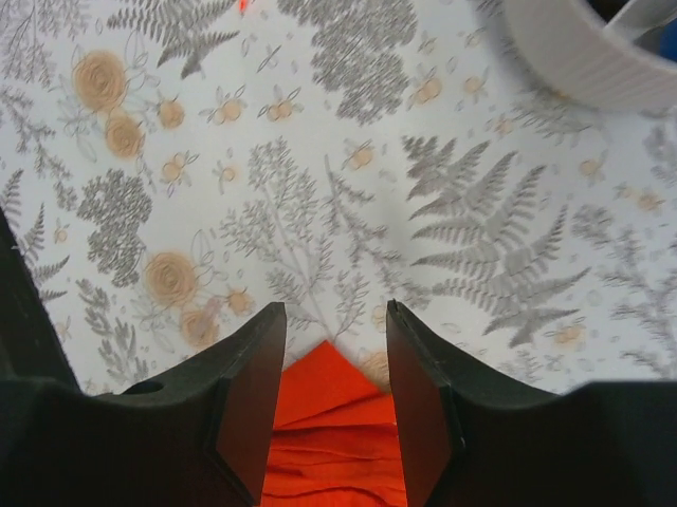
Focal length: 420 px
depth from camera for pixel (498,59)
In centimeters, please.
~25.4 centimeters

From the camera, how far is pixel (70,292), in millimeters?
~316 millimeters

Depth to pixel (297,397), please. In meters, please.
~0.284 meters

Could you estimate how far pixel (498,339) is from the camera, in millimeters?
~278 millimeters

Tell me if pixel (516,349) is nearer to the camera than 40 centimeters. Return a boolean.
true

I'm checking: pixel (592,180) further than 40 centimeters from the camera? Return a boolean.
false

